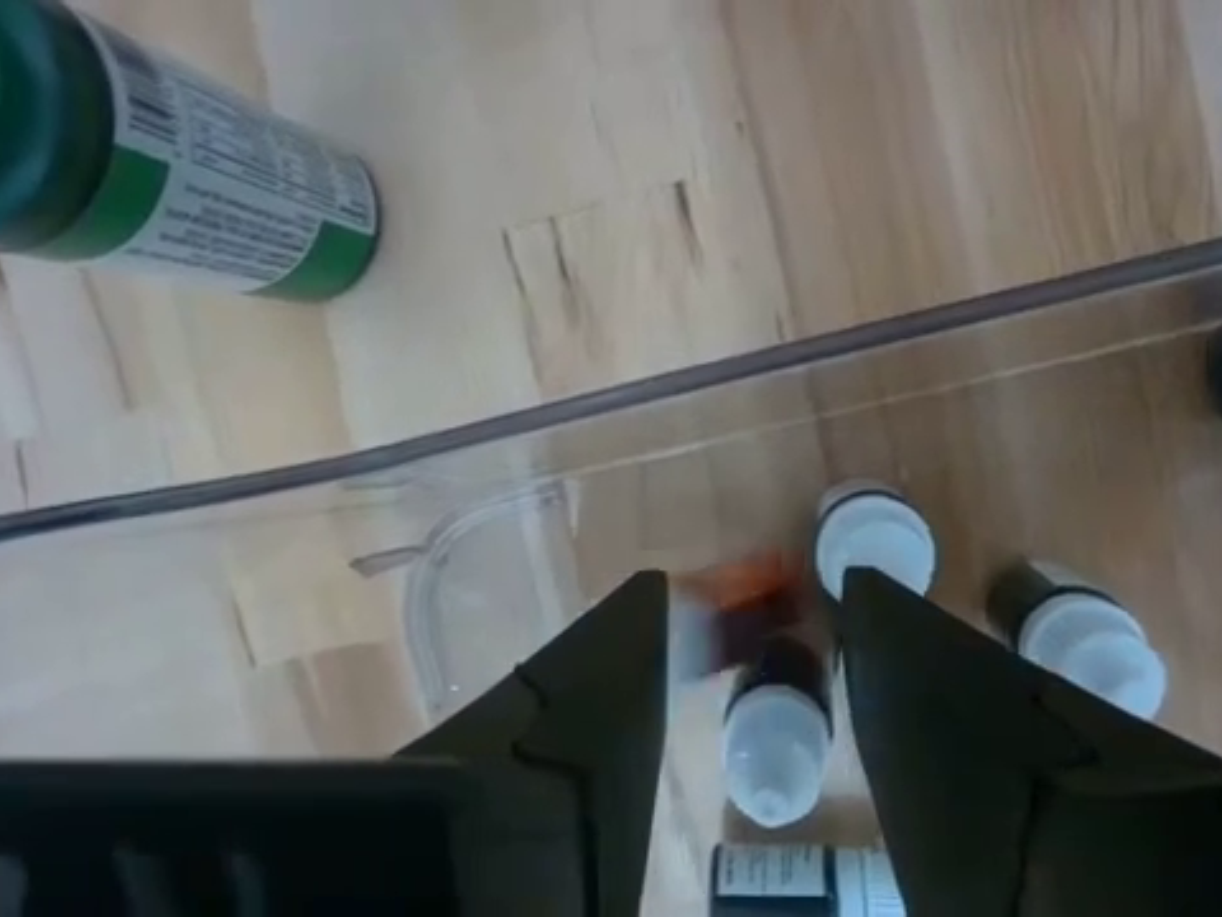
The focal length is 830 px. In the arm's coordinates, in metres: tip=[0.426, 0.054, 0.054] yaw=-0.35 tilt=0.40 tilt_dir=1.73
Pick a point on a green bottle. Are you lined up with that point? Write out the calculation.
Green bottle: at (120, 156)
Spot straight below the gripper: (796, 563)
Gap right in the image ≈ -0.083 m
Gap up in the image ≈ 0.060 m
Image right, in the arm's axes = (cos(yaw), sin(yaw)) = (cos(-0.35), sin(-0.35)) = (0.939, -0.343)
Image up, in the arm's axes = (-sin(yaw), cos(yaw)) = (0.343, 0.939)
Move = gap right · image right + gap up · image up = -0.083 · (0.939, -0.343) + 0.060 · (0.343, 0.939) = (-0.057, 0.085) m
Target = tip + move = (0.426, 0.054) + (-0.057, 0.085) = (0.369, 0.139) m
Length of the move = √((-0.057)² + 0.085²) = 0.102 m
Lined up (within 0.02 m)? 0.102 ≥ 0.02, so no
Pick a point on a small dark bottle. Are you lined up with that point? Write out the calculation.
Small dark bottle: at (772, 727)
Spot straight below the gripper: (796, 563)
Gap right in the image ≈ -0.001 m
Gap up in the image ≈ -0.022 m
Image right, in the arm's axes = (cos(yaw), sin(yaw)) = (cos(-0.35), sin(-0.35)) = (0.939, -0.343)
Image up, in the arm's axes = (-sin(yaw), cos(yaw)) = (0.343, 0.939)
Move = gap right · image right + gap up · image up = -0.001 · (0.939, -0.343) + (-0.022) · (0.343, 0.939) = (-0.008, -0.020) m
Target = tip + move = (0.426, 0.054) + (-0.008, -0.020) = (0.418, 0.034) m
Length of the move = √((-0.008)² + (-0.020)²) = 0.022 m
Lined up (within 0.02 m)? 0.022 ≥ 0.02, so no
